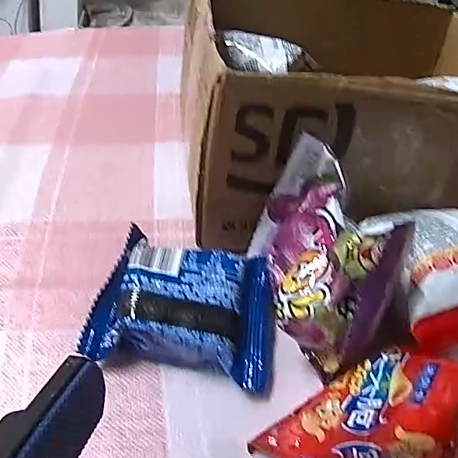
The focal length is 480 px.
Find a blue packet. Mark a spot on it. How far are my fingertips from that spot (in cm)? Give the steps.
Where the fingertips would meet: at (298, 352), depth ~ 13.1 cm
Blue packet: at (171, 306), depth ~ 19.5 cm
Forward = object depth - fingertip depth = 19.5 - 13.1 = 6.4 cm
Right of the fingertips ~ -5.4 cm
Down from the fingertips ~ -0.2 cm
Straight-line distance = sqrt(forward**2 + right**2 + down**2) = sqrt(6.4**2 + (-5.4)**2 + (-0.2)**2) = 8.4 cm
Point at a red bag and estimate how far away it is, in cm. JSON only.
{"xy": [404, 428], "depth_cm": 13.9}
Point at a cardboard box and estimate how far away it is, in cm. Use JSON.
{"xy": [413, 144], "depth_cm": 22.8}
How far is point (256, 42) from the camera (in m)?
0.304
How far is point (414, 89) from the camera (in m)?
0.208
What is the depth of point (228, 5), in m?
0.301
